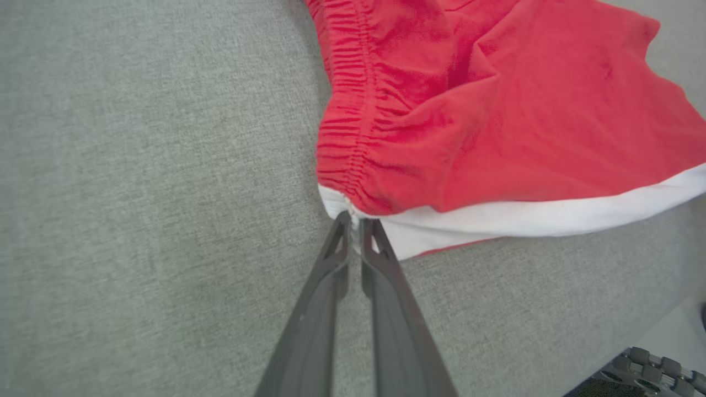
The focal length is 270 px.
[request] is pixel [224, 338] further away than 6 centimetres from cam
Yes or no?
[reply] Yes
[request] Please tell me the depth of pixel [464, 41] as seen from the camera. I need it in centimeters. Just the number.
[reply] 13.9
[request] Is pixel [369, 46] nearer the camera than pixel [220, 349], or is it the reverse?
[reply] pixel [220, 349]
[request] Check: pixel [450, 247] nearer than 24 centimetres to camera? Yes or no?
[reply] Yes
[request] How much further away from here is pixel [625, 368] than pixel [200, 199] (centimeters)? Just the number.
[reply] 3.0
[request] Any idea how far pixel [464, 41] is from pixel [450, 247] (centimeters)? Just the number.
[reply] 10.6
